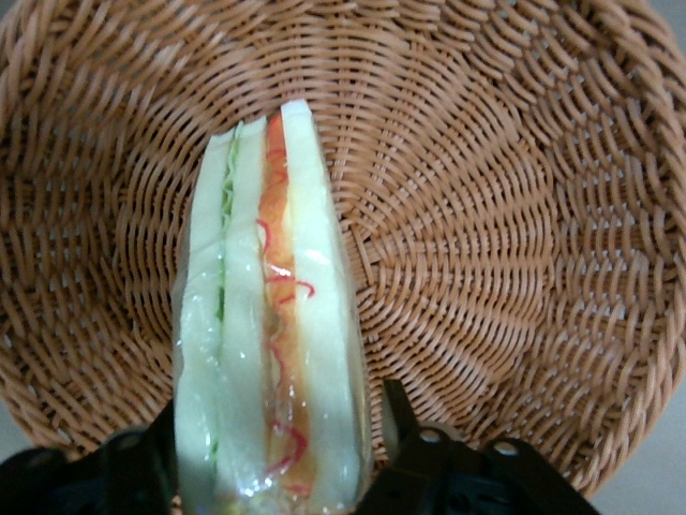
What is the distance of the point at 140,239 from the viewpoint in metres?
0.199

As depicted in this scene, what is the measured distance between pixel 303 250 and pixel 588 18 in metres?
0.129

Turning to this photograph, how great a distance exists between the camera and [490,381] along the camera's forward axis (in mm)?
214

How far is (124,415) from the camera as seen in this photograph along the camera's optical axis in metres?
0.197

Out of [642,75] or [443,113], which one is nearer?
[642,75]

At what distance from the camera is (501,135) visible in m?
0.188

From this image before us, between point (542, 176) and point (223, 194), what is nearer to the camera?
point (223, 194)

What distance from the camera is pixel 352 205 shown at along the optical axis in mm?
192

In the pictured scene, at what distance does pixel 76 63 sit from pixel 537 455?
0.201 metres

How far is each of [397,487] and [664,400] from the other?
14.2 cm

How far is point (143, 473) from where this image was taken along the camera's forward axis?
100 millimetres

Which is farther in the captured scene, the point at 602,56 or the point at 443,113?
the point at 443,113

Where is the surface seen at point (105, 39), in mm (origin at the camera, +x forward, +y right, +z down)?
(156, -91, -85)

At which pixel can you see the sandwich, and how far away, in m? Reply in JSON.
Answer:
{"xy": [269, 323], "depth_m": 0.121}

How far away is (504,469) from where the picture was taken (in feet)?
0.323

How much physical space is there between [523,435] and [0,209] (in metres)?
0.245

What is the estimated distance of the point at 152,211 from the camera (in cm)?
19.8

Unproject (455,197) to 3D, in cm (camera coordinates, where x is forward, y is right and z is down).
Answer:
(19.1, 5.0, -3.0)
